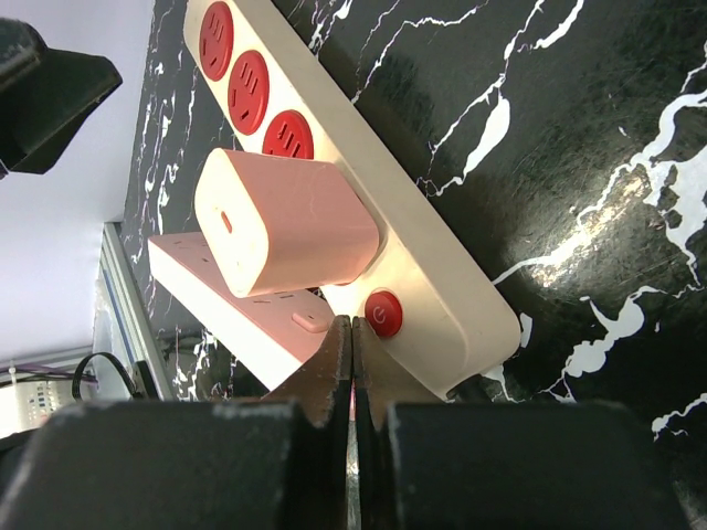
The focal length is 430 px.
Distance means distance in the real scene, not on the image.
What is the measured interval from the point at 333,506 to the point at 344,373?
3.2cm

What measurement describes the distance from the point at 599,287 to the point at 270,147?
0.444 feet

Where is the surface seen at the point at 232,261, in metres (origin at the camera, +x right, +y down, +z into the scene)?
(-0.035, -0.002, 0.122)

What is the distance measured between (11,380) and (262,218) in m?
0.778

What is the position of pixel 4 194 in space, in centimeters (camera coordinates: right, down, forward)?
(-39.7, -8.4, 48.1)

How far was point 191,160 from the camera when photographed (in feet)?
1.092

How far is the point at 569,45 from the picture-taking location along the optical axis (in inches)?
4.74

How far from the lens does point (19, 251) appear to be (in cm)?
54.6

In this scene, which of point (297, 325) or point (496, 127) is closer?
point (496, 127)

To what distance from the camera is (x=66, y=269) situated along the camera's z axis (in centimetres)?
60.7

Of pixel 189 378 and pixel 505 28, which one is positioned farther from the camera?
pixel 189 378

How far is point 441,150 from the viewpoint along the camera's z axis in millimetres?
157

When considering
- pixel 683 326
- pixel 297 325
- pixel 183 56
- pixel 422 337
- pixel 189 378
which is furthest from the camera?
pixel 189 378

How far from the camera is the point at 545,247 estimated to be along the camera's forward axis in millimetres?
131

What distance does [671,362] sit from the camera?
4.29 inches

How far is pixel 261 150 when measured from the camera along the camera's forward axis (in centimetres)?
19.0

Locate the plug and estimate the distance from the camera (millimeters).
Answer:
(287, 221), 116 millimeters
